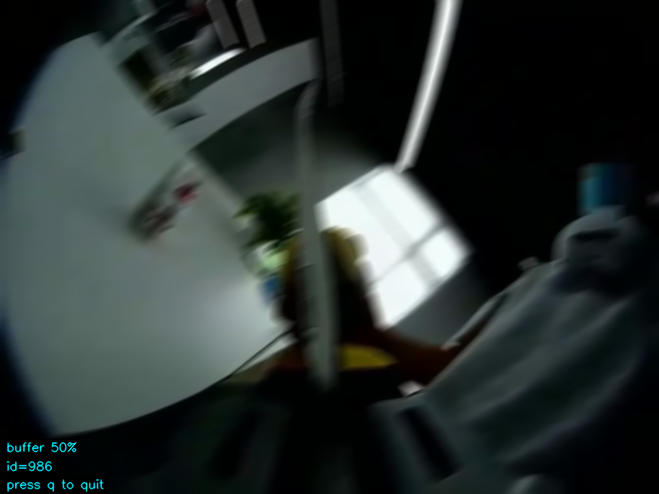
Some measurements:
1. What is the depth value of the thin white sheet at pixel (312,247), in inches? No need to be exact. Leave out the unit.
4
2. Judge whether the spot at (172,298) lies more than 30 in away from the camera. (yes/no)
no
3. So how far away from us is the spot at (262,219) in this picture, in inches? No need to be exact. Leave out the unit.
45
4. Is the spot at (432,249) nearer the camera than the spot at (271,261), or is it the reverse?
spot at (271,261)
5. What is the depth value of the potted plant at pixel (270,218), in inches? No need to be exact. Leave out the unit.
45
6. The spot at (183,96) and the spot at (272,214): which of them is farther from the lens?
spot at (183,96)
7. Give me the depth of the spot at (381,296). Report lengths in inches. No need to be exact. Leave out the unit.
96
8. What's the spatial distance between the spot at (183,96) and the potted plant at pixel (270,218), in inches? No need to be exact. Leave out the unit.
93
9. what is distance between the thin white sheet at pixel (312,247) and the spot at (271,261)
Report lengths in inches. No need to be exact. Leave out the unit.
48
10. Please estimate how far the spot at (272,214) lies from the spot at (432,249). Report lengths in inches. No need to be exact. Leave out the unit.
84
